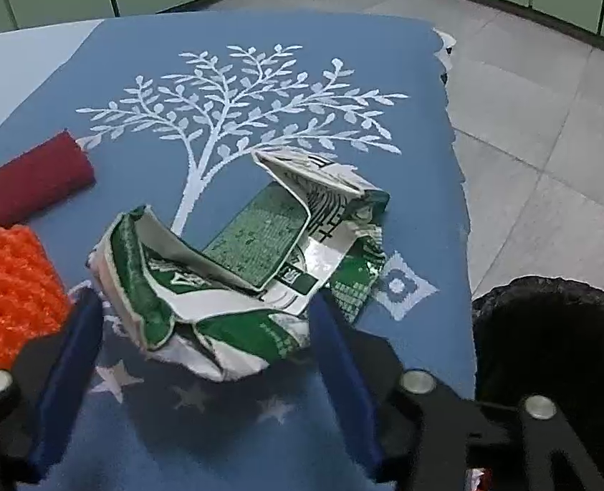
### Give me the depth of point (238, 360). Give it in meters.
About 0.109 meters from the camera.

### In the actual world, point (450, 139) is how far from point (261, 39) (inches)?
The distance is about 6.8 inches.

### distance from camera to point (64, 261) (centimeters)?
It's roughly 17.6 centimeters from the lens.

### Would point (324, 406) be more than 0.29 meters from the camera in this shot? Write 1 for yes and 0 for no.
0

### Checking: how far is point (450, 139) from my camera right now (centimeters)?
24.6 centimeters from the camera.

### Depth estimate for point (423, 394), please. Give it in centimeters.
It's about 8.0 centimeters away.

